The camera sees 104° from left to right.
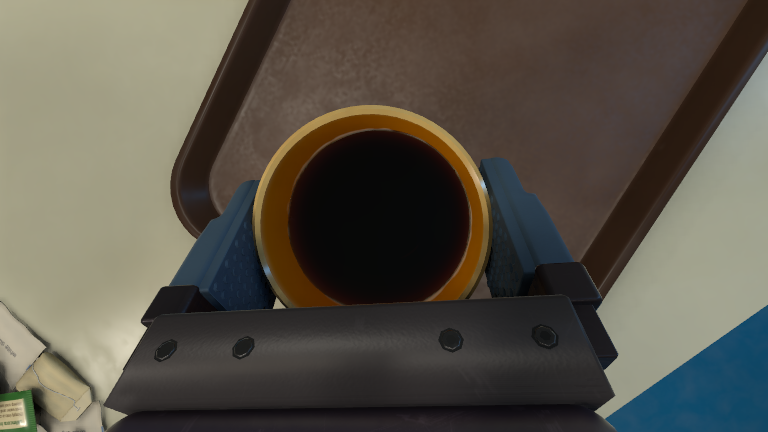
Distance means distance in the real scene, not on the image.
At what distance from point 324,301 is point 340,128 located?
0.239ft

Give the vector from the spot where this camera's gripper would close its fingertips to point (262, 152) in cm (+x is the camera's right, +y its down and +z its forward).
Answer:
(-9.3, -4.5, 10.9)

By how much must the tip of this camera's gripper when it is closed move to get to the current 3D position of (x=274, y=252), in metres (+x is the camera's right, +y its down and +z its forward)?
(-0.039, 0.019, -0.012)

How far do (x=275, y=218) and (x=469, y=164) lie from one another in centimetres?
7.9

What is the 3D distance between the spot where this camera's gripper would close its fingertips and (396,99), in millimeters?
127

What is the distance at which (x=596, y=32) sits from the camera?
0.689 feet

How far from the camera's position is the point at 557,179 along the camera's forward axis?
0.718 feet

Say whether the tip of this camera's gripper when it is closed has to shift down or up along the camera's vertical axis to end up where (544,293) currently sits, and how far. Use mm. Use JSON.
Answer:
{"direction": "down", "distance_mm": 23}

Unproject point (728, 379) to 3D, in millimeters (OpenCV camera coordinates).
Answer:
(622, 295, 547)

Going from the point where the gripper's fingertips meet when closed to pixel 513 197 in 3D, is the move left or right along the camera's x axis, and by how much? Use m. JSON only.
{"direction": "right", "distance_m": 0.045}

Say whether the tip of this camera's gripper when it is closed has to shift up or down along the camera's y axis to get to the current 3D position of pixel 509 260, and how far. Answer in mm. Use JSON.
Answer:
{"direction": "down", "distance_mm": 18}

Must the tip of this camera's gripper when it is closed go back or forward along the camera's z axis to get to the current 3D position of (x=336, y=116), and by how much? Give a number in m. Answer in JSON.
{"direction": "back", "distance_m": 0.027}

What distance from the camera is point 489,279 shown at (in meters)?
0.112

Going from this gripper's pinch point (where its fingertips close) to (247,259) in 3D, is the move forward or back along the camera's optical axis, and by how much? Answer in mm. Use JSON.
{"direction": "back", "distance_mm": 26}

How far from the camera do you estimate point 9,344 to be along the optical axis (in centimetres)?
27.4

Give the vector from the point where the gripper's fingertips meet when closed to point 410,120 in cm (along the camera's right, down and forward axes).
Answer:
(1.3, -2.7, -2.9)

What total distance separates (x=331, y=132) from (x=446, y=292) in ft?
0.261

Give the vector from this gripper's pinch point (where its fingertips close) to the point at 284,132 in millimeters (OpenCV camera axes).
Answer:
(-74, -61, 106)

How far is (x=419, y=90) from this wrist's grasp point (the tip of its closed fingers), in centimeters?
13.2

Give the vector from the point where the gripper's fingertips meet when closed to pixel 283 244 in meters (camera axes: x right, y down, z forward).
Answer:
(-0.039, 0.017, -0.002)
